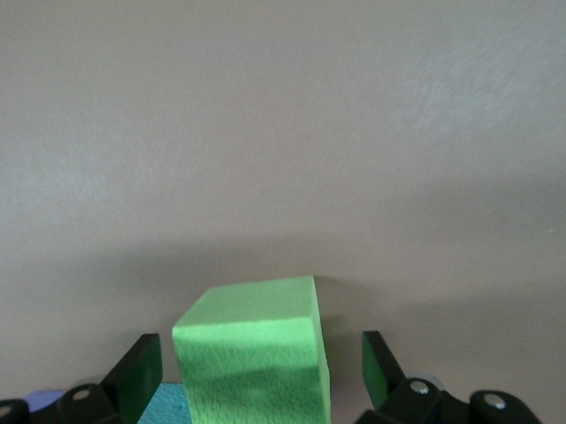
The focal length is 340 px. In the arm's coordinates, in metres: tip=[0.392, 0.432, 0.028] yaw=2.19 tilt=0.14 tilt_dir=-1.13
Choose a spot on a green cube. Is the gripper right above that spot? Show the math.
Green cube: at (252, 353)
Going straight down, the gripper lands at: (262, 337)
Gap right in the picture ≈ 0.003 m
Gap up in the picture ≈ 0.011 m (measured in the arm's xy plane; from this camera angle, the point appears below the landing spot)
Picture right, in the arm's axes = (cos(yaw), sin(yaw)) = (cos(2.19), sin(2.19)) = (-0.580, 0.814)
Picture up, in the arm's axes = (-sin(yaw), cos(yaw)) = (-0.814, -0.580)
Move = gap right × picture right + gap up × picture up = 0.003 × (-0.580, 0.814) + 0.011 × (-0.814, -0.580) = (-0.011, -0.004) m
Target = tip + move = (0.392, 0.432) + (-0.011, -0.004) = (0.381, 0.428) m
Length of the move = √((-0.011)² + (-0.004)²) = 0.012 m
Lined up (within 0.02 m)? 0.012 < 0.02, so yes
